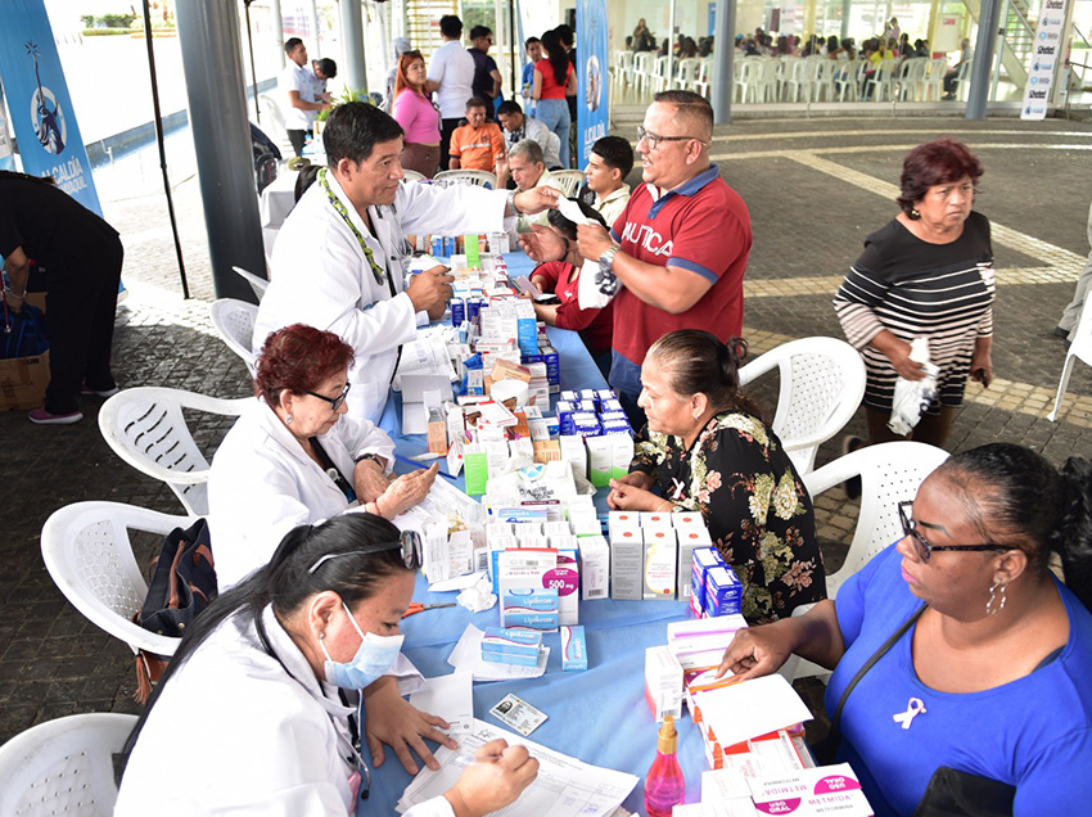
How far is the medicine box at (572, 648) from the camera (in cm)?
211.3
